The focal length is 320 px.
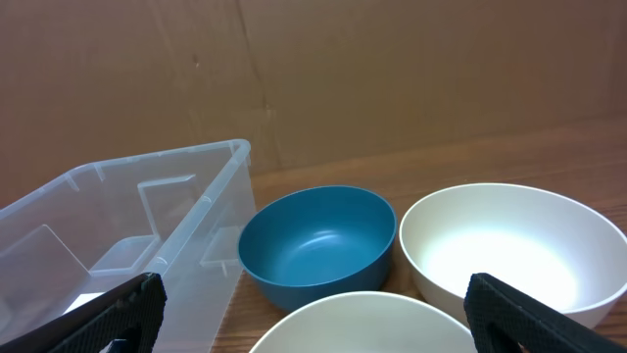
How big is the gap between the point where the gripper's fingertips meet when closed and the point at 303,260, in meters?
0.29

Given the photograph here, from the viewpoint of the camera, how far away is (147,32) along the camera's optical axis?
54.3 centimetres

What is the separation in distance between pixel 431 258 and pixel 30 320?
46.0 cm

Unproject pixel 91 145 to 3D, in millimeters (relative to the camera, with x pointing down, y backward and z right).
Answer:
(-60, -639, -444)

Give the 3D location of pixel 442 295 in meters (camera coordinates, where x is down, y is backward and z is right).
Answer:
(0.092, -0.242, 0.101)

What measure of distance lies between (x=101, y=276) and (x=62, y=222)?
3.50 inches

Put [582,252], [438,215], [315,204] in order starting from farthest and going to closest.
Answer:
[315,204] → [438,215] → [582,252]

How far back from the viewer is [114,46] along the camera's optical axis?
0.55 m

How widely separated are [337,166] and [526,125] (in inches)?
14.29

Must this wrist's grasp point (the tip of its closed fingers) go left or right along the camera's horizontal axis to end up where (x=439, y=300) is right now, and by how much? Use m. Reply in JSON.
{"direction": "right", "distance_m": 0.102}

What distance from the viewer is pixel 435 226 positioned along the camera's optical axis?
0.34 metres

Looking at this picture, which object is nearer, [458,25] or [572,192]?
[572,192]

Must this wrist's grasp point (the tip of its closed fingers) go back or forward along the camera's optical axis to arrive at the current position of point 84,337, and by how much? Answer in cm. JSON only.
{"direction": "back", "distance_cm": 3.0}

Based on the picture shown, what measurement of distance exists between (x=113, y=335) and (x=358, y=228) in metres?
0.33

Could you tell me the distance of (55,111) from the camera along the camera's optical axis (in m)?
0.61

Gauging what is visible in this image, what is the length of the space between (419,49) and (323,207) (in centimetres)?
33.6

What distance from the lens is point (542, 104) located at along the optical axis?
0.57 metres

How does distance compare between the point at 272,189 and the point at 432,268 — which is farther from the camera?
the point at 272,189

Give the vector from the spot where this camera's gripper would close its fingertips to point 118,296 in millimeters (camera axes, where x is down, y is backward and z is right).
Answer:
(-6, 19, -46)

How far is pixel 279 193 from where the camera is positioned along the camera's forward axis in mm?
556

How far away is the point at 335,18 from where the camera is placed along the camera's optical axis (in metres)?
0.53

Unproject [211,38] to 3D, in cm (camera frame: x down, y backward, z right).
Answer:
(-23.5, -54.5, -17.1)

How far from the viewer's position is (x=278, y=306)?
301 mm

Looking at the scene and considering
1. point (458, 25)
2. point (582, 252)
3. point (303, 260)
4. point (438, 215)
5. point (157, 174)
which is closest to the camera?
point (582, 252)

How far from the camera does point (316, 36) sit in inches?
21.23

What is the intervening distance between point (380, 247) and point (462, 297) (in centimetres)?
13.4

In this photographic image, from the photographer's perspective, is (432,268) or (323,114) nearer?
(432,268)
